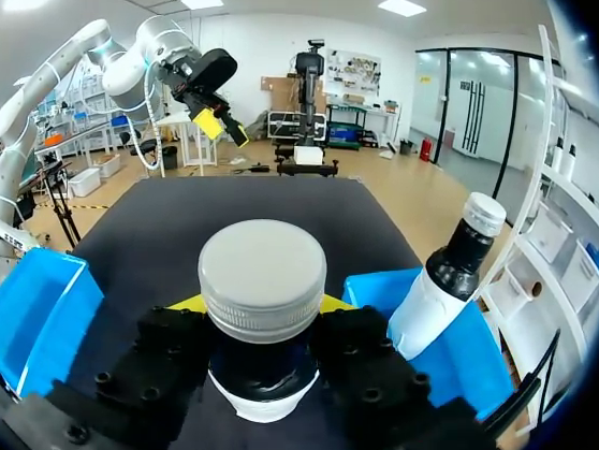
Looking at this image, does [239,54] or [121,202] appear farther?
[239,54]

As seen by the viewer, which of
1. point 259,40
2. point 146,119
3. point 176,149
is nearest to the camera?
point 146,119

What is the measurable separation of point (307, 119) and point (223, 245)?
2450 millimetres

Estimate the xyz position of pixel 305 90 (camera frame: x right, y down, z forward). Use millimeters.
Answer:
(95, -1396, 2082)

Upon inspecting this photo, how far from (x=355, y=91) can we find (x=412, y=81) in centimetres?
141.2

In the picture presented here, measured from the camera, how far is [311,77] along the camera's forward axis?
1.967m

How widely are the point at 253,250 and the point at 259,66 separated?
14.209ft

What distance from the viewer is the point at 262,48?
10.202ft

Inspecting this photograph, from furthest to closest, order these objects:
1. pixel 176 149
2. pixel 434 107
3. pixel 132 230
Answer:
pixel 434 107 > pixel 176 149 > pixel 132 230

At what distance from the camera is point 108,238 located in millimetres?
335

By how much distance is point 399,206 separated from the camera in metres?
2.223

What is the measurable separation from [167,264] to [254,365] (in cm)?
30.8

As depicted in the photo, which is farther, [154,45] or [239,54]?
[239,54]

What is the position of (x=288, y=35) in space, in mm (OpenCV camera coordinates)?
(-87, -3369, 3027)

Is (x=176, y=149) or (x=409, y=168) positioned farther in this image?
(x=409, y=168)

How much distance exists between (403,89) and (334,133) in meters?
2.013

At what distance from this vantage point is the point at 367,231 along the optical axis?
1.471 ft

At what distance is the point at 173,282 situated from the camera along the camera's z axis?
11.49 inches

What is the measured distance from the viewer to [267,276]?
7.1 centimetres

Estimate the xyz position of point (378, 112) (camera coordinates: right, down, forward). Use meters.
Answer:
(1.593, -2.144, 3.845)

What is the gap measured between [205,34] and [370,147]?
378.2cm

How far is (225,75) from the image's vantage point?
309 mm

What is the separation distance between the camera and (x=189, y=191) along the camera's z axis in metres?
0.521
